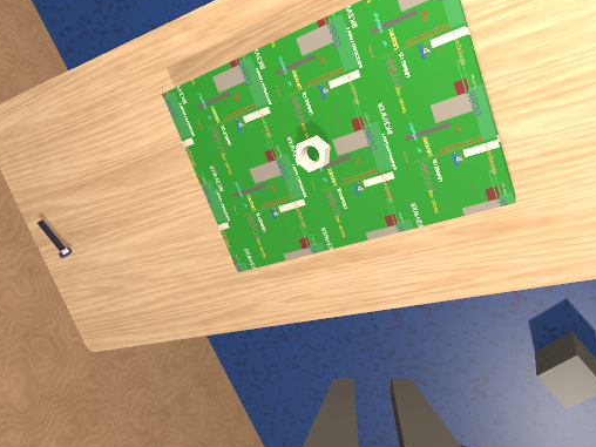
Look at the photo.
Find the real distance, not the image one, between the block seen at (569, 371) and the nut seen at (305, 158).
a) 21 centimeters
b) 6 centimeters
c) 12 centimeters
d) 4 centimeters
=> a
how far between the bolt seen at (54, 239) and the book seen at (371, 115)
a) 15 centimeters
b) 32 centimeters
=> b
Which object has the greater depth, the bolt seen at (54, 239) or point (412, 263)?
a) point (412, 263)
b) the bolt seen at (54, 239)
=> b
